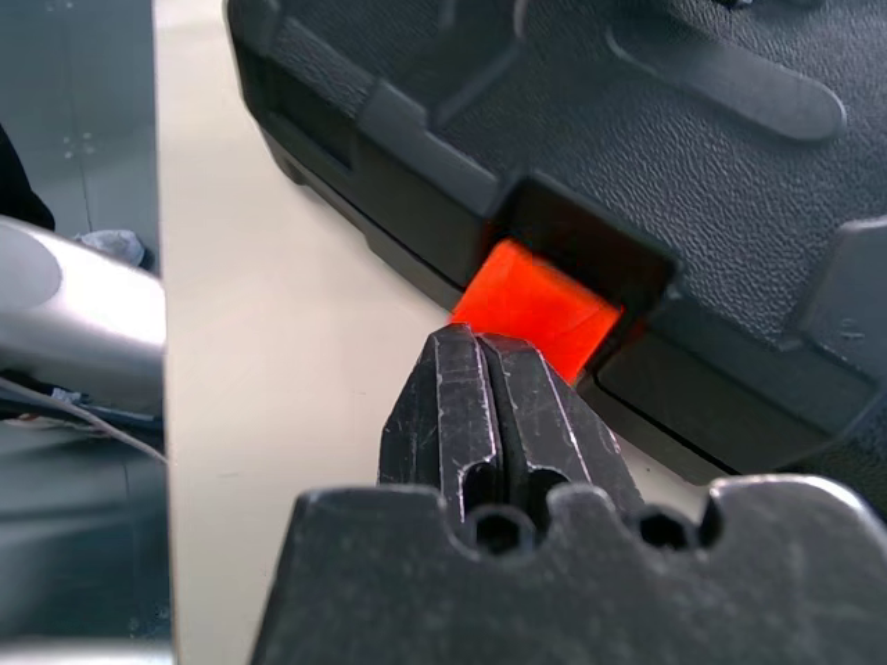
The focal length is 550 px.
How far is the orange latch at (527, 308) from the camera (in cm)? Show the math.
Physical size ≈ 3.0 cm
Edge pixels: (474, 276), (595, 350)
Size in the image = √((595 - 474)² + (350 - 276)²) = 142 px
Depth = focal length × physical size / size in the image = 550 × 3.0 / 142 = 11.6 cm
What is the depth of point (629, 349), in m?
0.111
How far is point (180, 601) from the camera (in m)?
0.135
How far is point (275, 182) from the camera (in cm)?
18.9
